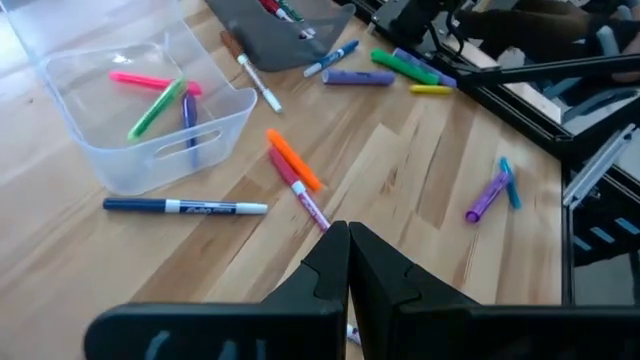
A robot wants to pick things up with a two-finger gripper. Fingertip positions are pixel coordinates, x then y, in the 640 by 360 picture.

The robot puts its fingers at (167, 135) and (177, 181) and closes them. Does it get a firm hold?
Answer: Yes

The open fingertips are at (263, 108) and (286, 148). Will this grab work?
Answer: No

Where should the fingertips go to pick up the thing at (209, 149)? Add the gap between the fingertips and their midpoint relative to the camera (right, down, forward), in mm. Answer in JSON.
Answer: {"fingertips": [[171, 128], [218, 170]], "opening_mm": 54, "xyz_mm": [-106, -28, 269]}

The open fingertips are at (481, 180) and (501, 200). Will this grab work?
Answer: Yes

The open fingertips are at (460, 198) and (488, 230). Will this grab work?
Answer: No

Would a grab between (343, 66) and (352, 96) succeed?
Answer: No

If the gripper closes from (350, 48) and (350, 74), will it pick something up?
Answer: No

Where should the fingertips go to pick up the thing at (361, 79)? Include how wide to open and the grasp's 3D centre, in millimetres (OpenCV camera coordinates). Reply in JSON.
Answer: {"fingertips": [[371, 67], [374, 96]], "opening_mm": 62, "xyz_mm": [76, -152, 485]}

